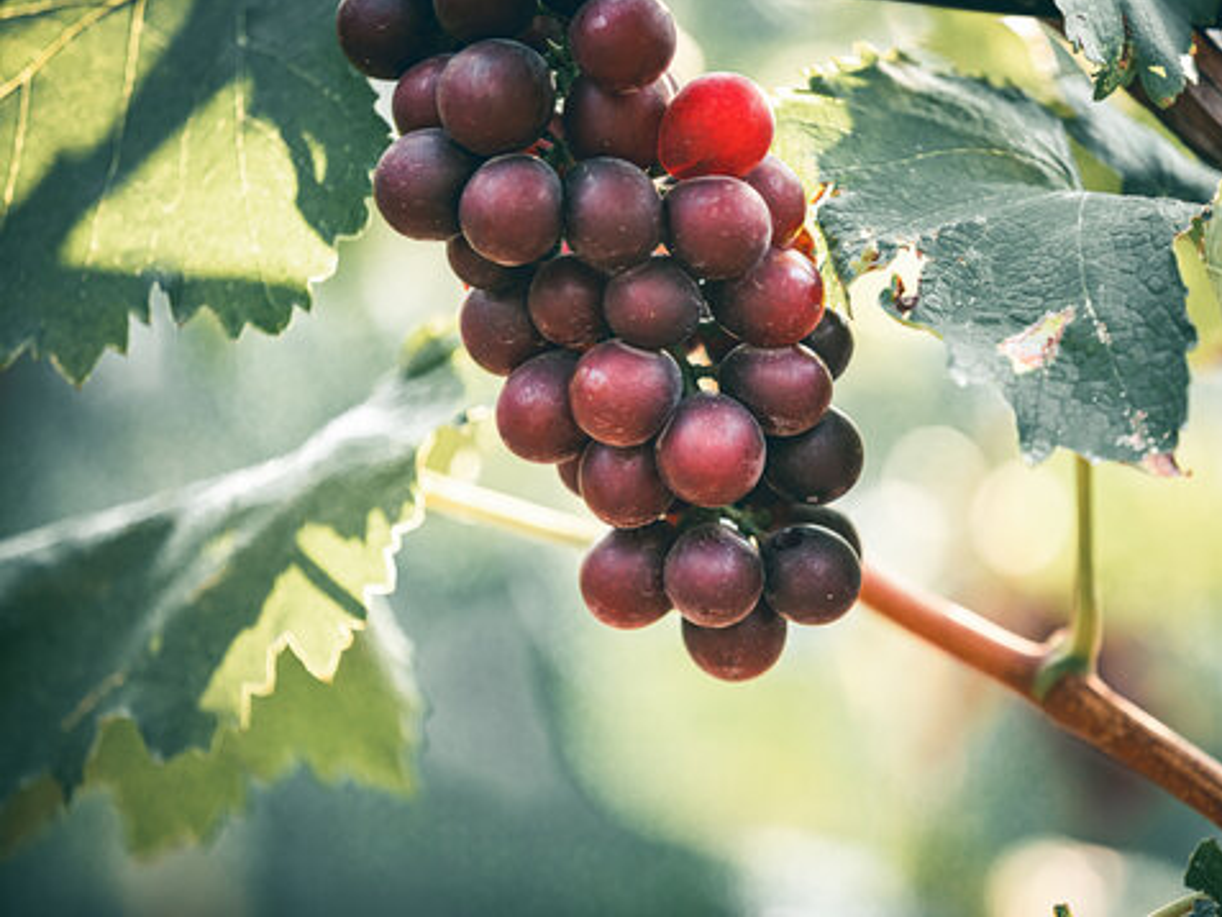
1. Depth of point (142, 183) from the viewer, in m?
About 0.372 m.
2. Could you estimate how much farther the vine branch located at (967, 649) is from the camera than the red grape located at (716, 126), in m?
About 0.104 m.
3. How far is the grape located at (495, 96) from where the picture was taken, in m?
About 0.296 m.
